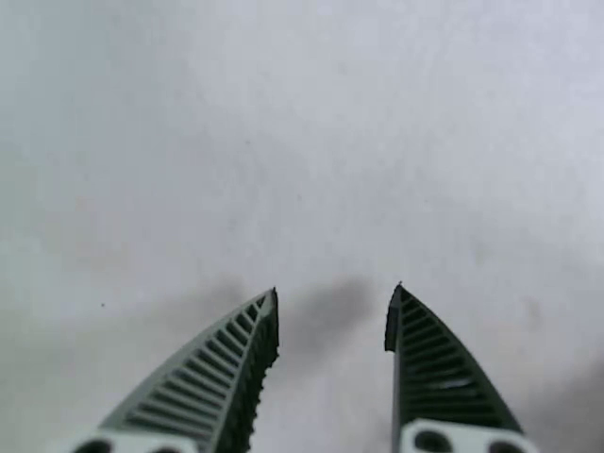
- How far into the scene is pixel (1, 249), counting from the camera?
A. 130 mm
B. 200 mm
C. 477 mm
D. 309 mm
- A
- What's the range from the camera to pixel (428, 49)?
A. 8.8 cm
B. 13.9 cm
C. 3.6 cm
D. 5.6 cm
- B
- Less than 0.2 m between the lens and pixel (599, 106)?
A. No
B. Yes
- B
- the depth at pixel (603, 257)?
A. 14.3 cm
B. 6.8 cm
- A
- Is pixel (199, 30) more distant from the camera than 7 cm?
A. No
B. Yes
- B
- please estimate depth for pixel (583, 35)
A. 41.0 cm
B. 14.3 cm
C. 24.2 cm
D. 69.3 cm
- B
